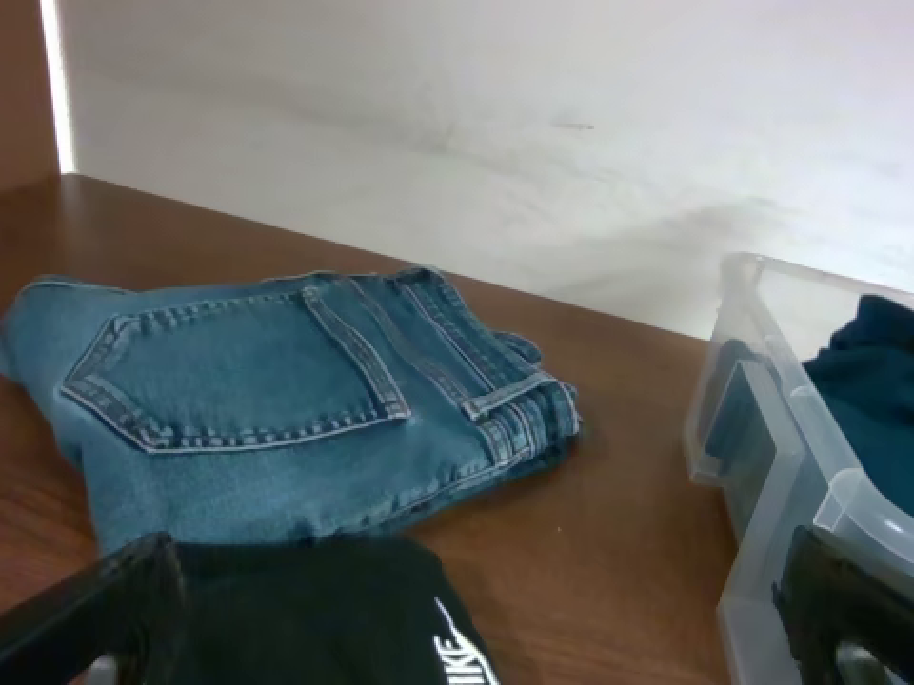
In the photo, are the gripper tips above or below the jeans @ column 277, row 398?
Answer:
below
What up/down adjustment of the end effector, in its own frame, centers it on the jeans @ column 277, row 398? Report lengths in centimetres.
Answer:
down by 9.2
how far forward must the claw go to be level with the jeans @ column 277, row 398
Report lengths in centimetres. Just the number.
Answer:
20.0
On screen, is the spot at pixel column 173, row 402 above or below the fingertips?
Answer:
above
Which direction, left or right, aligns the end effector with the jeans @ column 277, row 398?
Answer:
left
